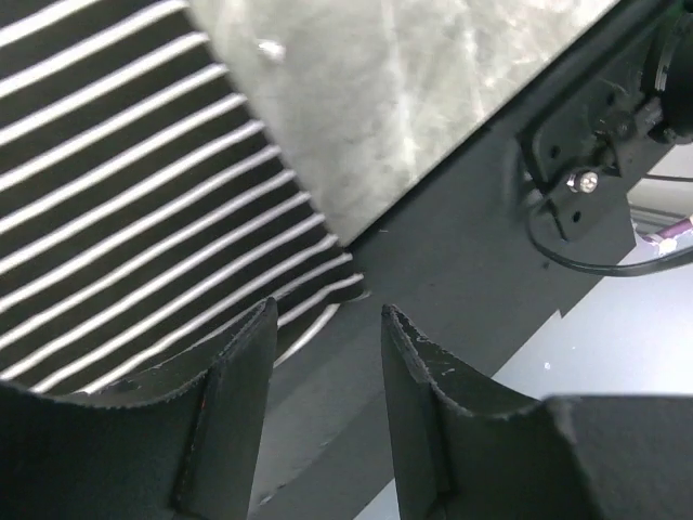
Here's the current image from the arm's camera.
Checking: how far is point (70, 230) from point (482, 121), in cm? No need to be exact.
I get 16 centimetres.

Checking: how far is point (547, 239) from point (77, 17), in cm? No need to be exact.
I get 21 centimetres.

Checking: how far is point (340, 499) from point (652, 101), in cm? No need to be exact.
I get 25 centimetres.

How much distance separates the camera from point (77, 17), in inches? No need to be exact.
Roughly 5 inches from the viewpoint.

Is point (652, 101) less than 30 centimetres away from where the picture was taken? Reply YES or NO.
YES

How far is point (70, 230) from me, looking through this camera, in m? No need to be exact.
Approximately 0.13 metres.

